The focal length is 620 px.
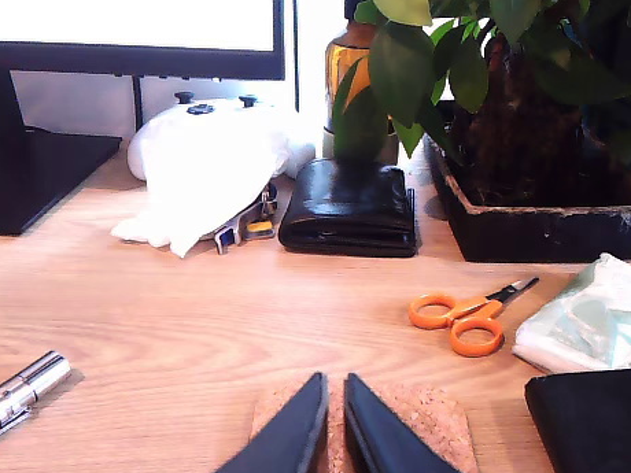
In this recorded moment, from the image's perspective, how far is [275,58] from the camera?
15.84 inches

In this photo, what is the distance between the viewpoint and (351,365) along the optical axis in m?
0.32

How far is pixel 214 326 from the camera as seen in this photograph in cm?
35.2

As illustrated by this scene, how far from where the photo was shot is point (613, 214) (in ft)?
1.28

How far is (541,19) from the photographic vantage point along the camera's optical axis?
15.87 inches

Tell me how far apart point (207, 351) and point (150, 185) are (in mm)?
164

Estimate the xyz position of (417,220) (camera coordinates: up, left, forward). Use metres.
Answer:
(0.012, -0.076, 0.463)

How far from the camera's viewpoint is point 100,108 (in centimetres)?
60.7

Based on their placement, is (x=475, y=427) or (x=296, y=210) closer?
(x=475, y=427)

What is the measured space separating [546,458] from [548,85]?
250 millimetres

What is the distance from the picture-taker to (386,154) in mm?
501

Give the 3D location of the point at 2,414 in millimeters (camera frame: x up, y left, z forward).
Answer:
(-80, 140, 280)

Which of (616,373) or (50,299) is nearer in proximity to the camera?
(616,373)

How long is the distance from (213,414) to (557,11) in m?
0.33

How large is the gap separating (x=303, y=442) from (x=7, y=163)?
521 millimetres

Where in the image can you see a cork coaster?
(425, 429)

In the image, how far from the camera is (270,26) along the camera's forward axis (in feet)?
1.29

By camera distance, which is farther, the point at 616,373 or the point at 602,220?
the point at 602,220
